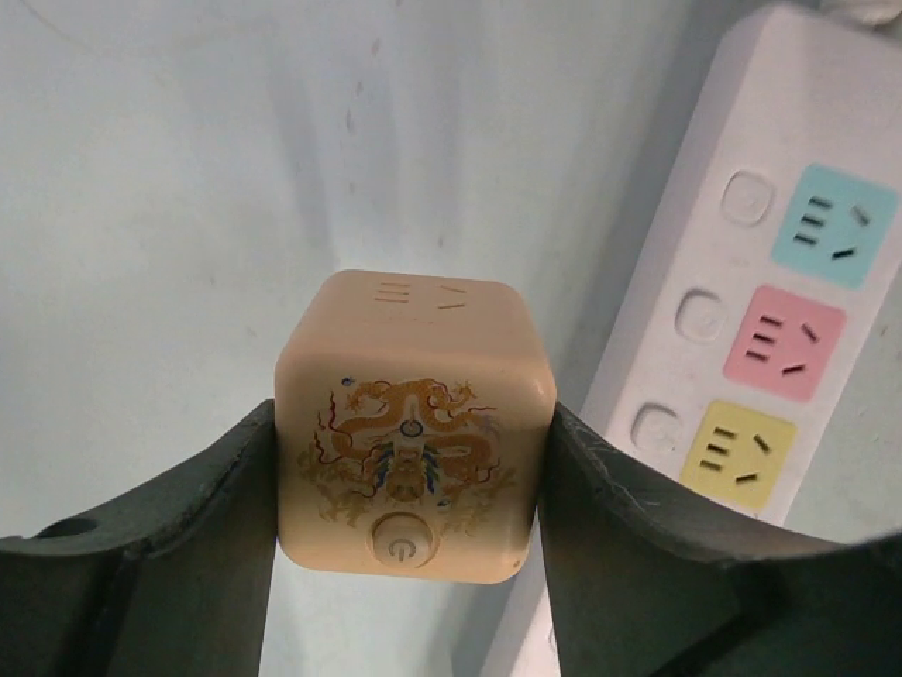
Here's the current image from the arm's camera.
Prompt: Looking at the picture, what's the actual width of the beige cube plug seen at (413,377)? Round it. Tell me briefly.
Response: Something like 0.05 metres.

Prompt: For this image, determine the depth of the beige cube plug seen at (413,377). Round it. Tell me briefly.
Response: Close to 0.12 metres.

